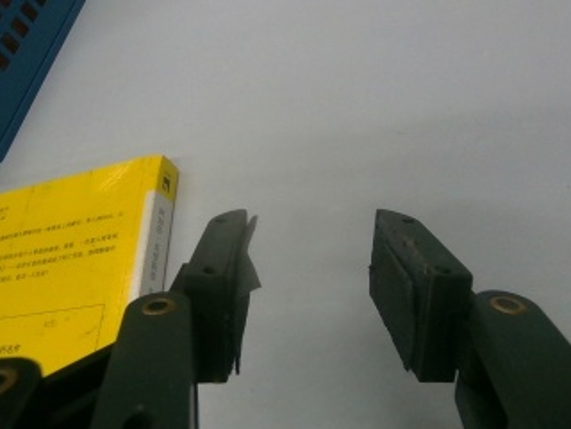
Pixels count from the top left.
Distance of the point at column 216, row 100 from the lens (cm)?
~20.6 cm
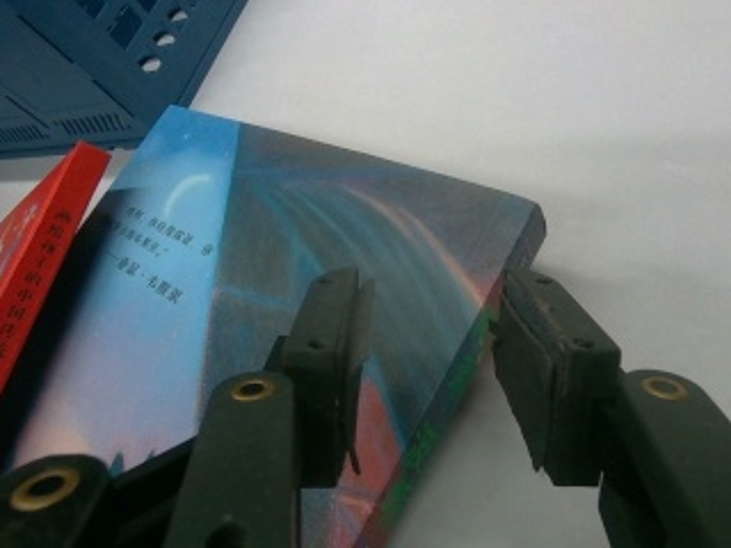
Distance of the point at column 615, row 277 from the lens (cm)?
~13.8 cm
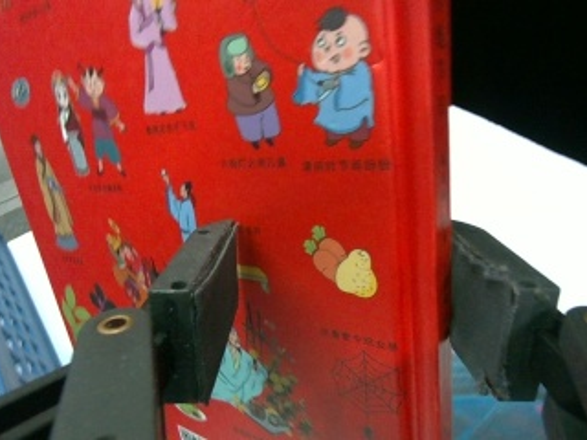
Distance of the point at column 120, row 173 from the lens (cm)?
~12.8 cm
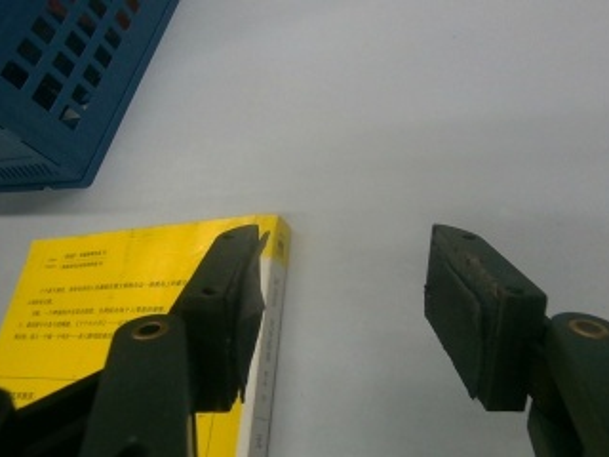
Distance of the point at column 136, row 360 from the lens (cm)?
~6.1 cm
